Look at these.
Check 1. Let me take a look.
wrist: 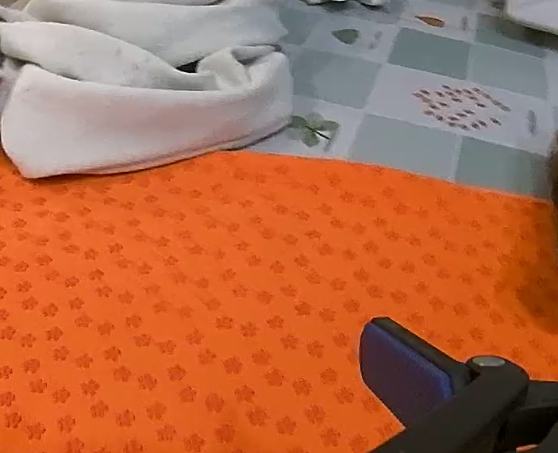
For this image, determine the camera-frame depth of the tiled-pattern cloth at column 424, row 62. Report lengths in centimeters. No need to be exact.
Its depth is about 65 cm.
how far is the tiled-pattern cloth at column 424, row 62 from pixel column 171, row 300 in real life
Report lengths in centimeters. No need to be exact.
42 cm or so.
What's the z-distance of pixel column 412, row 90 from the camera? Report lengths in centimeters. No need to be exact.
About 61 cm.
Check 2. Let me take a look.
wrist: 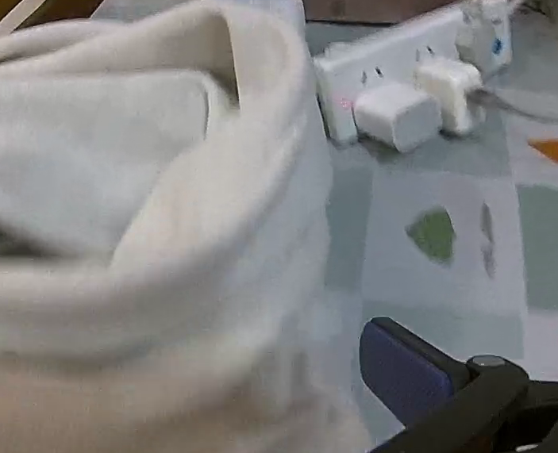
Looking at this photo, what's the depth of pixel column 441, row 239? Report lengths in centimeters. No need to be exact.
37 cm from the camera.
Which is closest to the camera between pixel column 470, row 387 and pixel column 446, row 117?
Pixel column 470, row 387, it seems.
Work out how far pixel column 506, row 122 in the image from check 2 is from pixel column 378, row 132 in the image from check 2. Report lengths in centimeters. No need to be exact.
Looks like 12 cm.
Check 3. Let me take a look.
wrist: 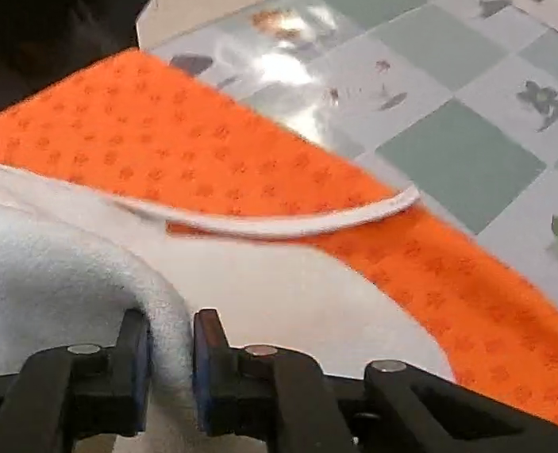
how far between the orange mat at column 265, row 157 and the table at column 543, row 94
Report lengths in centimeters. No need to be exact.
Estimated: 26 cm.
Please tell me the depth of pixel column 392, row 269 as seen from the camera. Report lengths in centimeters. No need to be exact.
Somewhere near 35 cm.
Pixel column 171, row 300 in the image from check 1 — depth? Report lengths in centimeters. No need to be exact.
Looks like 41 cm.
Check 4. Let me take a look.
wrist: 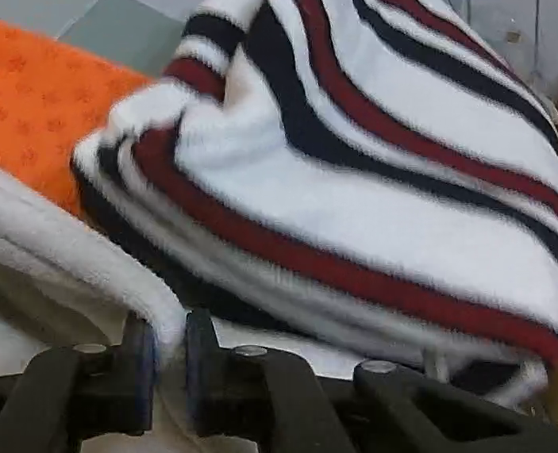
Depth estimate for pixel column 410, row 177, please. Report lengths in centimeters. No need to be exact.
Somewhere near 24 cm.
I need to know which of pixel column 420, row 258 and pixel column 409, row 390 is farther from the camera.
Pixel column 420, row 258 is more distant.
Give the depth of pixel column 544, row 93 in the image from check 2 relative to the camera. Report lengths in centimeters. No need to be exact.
Maybe 45 cm.
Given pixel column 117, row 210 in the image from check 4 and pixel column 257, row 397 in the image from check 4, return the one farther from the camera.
Pixel column 117, row 210 in the image from check 4 is deeper.
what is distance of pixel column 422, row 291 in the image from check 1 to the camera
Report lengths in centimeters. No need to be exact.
42 cm, roughly.
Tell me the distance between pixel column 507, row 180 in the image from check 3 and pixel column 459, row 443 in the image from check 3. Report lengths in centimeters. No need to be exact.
My estimate is 37 cm.
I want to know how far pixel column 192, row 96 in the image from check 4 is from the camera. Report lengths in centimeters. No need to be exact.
That's 23 cm.
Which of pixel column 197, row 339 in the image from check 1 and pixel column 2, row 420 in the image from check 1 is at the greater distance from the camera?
The farther one is pixel column 197, row 339 in the image from check 1.
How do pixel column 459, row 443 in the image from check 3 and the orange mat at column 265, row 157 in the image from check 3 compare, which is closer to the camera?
That would be pixel column 459, row 443 in the image from check 3.
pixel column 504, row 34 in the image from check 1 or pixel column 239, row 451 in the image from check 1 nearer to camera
I'd say pixel column 239, row 451 in the image from check 1.
